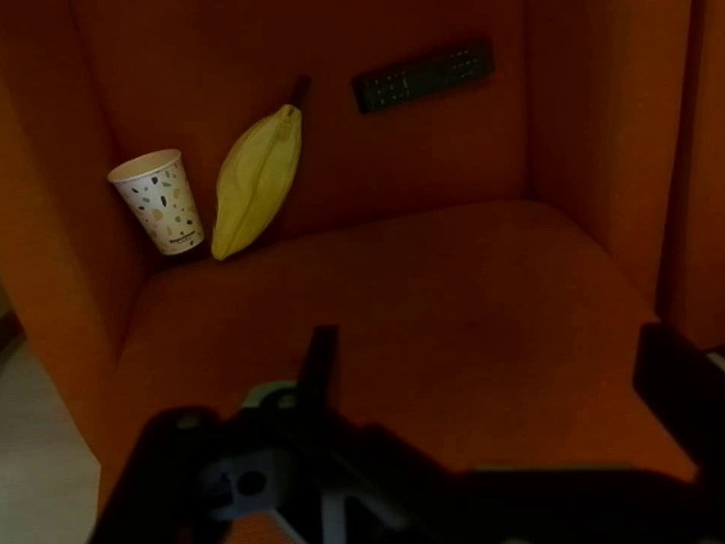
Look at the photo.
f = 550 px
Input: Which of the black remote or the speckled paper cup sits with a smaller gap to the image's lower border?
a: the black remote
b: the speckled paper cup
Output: b
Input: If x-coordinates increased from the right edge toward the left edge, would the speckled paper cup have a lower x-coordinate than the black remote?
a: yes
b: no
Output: b
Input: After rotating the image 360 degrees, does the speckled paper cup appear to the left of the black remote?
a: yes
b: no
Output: a
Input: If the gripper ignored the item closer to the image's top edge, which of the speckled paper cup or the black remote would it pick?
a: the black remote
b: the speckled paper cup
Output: b
